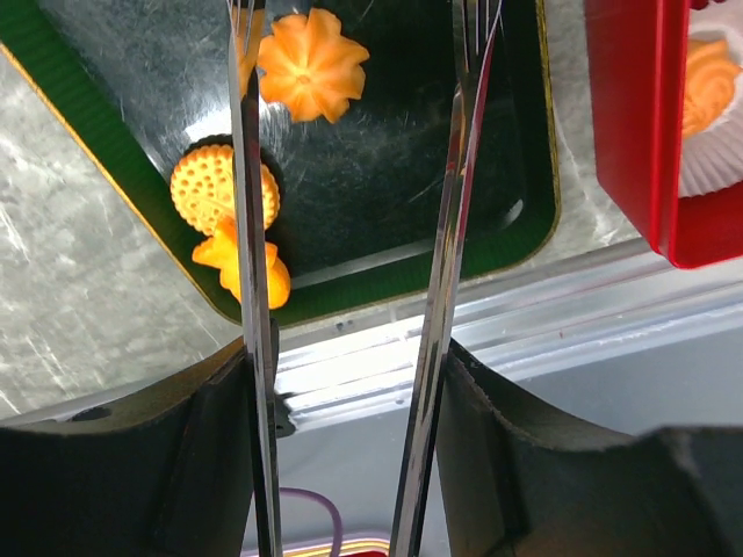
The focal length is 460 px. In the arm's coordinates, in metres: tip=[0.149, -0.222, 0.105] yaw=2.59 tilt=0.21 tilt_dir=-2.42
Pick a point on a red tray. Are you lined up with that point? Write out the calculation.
Red tray: at (635, 35)
Where the gripper would land: (347, 195)
Error right in the image ≈ 0.092 m
Error up in the image ≈ 0.079 m
Image right, in the arm's axes = (cos(yaw), sin(yaw)) = (cos(2.59), sin(2.59)) = (-0.852, 0.524)
Image up, in the arm's axes = (-sin(yaw), cos(yaw)) = (-0.524, -0.852)
Move = error right × image right + error up × image up = 0.092 × (-0.852, 0.524) + 0.079 × (-0.524, -0.852) = (-0.120, -0.019) m
New position = tip + move = (0.149, -0.222) + (-0.120, -0.019) = (0.029, -0.241) m
Distance to move = √((-0.120)² + (-0.019)²) = 0.121 m
Lined up (within 0.02 m)? 0.121 ≥ 0.02, so no
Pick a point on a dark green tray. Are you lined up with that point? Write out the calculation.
Dark green tray: at (360, 180)
Where the gripper would land: (347, 195)
Error right in the image ≈ 0.006 m
Error up in the image ≈ 0.008 m
Image right, in the arm's axes = (cos(yaw), sin(yaw)) = (cos(2.59), sin(2.59)) = (-0.852, 0.524)
Image up, in the arm's axes = (-sin(yaw), cos(yaw)) = (-0.524, -0.852)
Move = error right × image right + error up × image up = 0.006 × (-0.852, 0.524) + 0.008 × (-0.524, -0.852) = (-0.009, -0.004) m
New position = tip + move = (0.149, -0.222) + (-0.009, -0.004) = (0.140, -0.226) m
Distance to move = √((-0.009)² + (-0.004)²) = 0.010 m
Lined up (within 0.02 m)? 0.010 < 0.02, so yes
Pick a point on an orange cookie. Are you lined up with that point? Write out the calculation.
Orange cookie: at (202, 185)
Where the gripper would land: (347, 195)
Error right in the image ≈ -0.065 m
Error up in the image ≈ 0.013 m
Image right, in the arm's axes = (cos(yaw), sin(yaw)) = (cos(2.59), sin(2.59)) = (-0.852, 0.524)
Image up, in the arm's axes = (-sin(yaw), cos(yaw)) = (-0.524, -0.852)
Move = error right × image right + error up × image up = -0.065 × (-0.852, 0.524) + 0.013 × (-0.524, -0.852) = (0.049, -0.045) m
New position = tip + move = (0.149, -0.222) + (0.049, -0.045) = (0.198, -0.267) m
Distance to move = √(0.049² + (-0.045)²) = 0.067 m
Lined up (within 0.02 m)? 0.067 ≥ 0.02, so no
